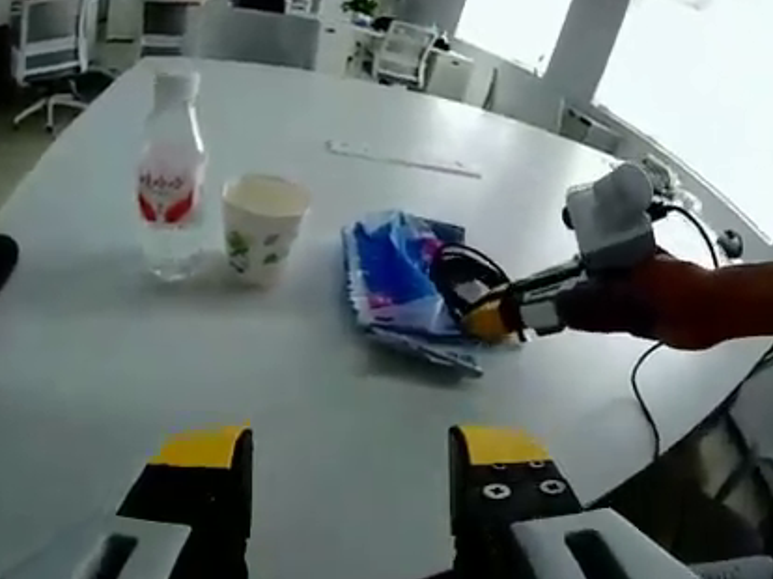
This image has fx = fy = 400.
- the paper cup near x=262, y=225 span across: 59 mm
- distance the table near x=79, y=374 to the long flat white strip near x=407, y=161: 580 mm
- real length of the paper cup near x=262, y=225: 89 mm
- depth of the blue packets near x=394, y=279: 337 mm
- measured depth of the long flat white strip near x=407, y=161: 659 mm
